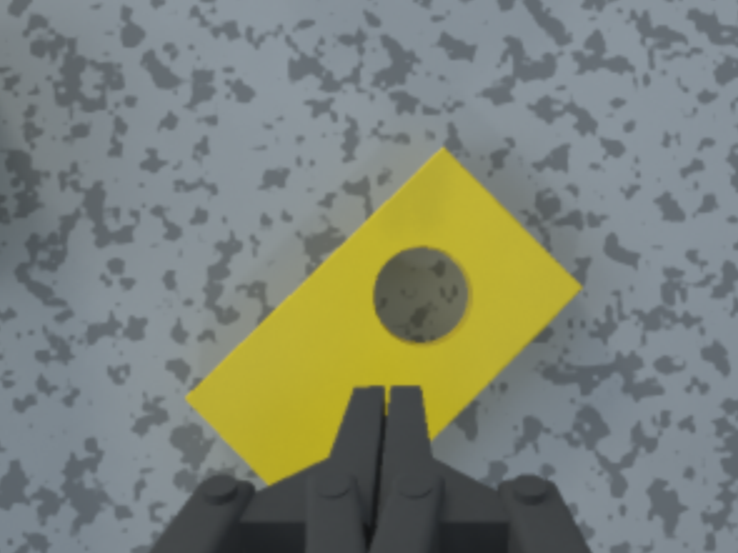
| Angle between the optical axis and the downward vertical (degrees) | 1 |
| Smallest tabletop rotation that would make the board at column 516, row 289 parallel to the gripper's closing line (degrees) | 44 |
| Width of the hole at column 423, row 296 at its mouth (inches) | 0.8 |
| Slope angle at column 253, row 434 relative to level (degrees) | 0 |
